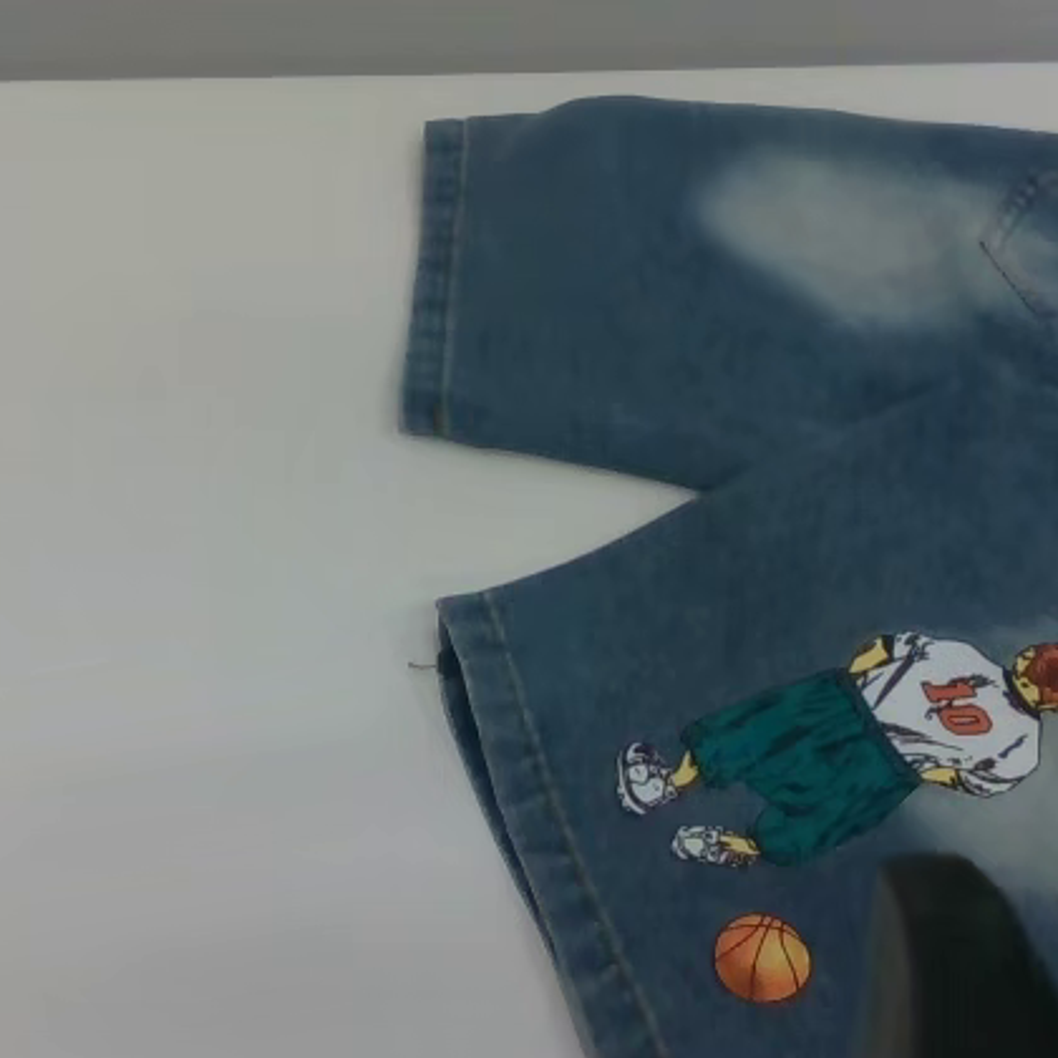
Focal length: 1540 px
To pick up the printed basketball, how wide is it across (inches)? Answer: 1.1 inches wide.
